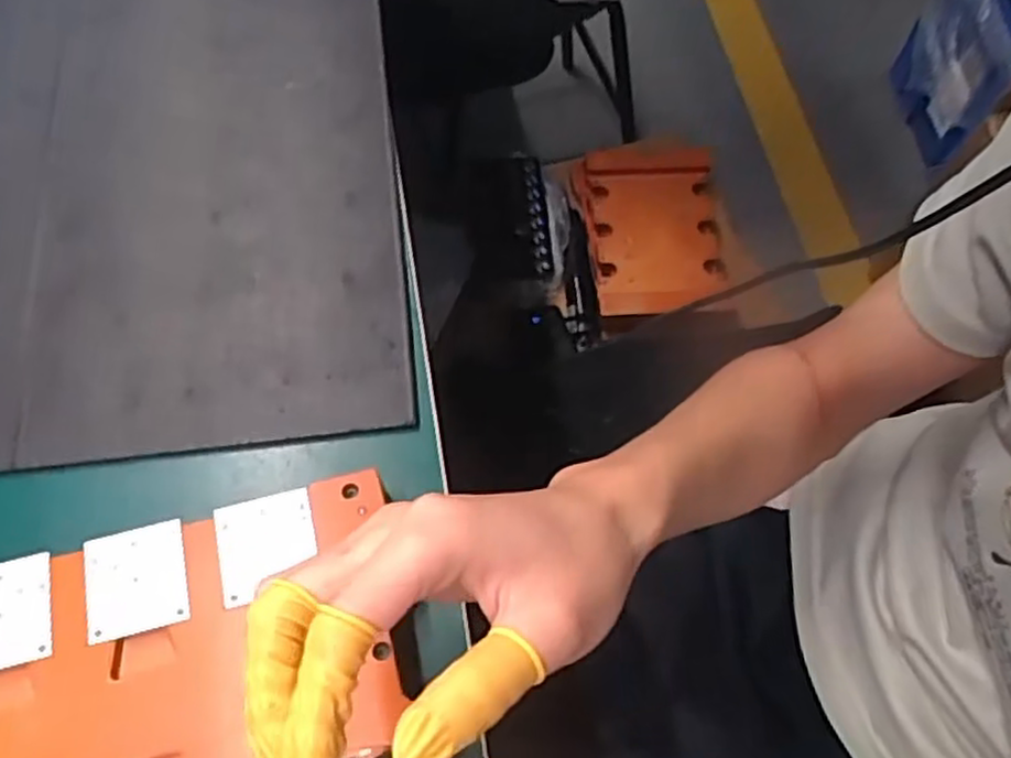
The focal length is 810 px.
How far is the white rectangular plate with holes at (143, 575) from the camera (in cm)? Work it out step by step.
Edges: (178, 519), (89, 644)
Physical span ≈ 7.0 cm
Span in the image = √((178 - 89)² + (644 - 519)²) = 153 px
Distance from the camera = focal length × physical span / span in the image = 810 × 7.0 / 153 = 37.1 cm
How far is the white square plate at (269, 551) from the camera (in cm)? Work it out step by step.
Edges: (228, 506), (248, 604)
Physical span ≈ 4.7 cm
Span in the image = √((248 - 228)² + (604 - 506)²) = 100 px
Distance from the camera = focal length × physical span / span in the image = 810 × 4.7 / 100 = 38.1 cm
